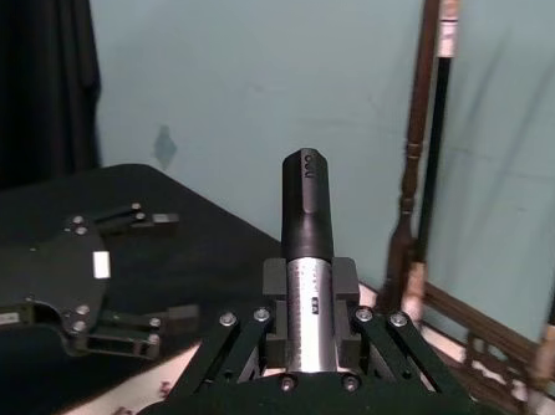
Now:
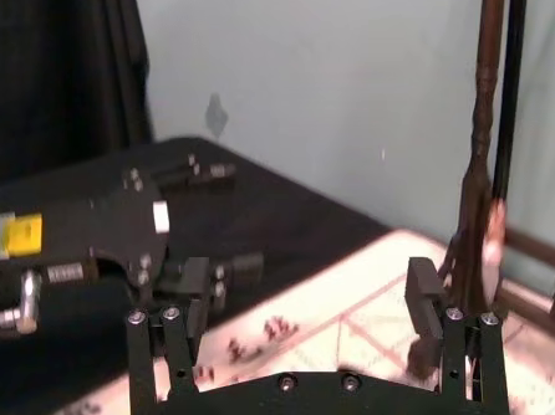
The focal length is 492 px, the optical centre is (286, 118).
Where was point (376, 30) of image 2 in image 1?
[323, 83]
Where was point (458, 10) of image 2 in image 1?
[397, 74]
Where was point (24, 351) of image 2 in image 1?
out of view
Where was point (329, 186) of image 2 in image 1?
[270, 226]
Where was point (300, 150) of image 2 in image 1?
[245, 188]
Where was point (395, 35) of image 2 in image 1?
[340, 89]
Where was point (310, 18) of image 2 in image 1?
[262, 63]
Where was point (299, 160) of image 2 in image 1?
[243, 198]
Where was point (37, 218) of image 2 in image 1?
out of view
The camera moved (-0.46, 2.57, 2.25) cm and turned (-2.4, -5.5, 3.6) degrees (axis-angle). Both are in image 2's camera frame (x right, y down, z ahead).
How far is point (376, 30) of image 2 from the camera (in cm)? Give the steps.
In image 1: (323, 83)
Lens distortion: small
Without the rotation = (323, 83) rotated by (2.4, 5.5, -3.6) degrees = (368, 58)
Shift in y = 58 − 30 = 28 px
Pixels from centre = 58 − 118 = -60 px
Depth = (focal length × move down − pixels from centre × move ahead) ÷ shift = (492 × 2.57 − (-60) × 2.25) ÷ 28 = (1264.44 − (-135)) ÷ 28 = 1399.44 ÷ 28 = 50.0 cm
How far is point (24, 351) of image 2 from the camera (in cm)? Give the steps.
In image 1: out of view, so can't triangulate
Estimated depth ≈ 37.4 cm
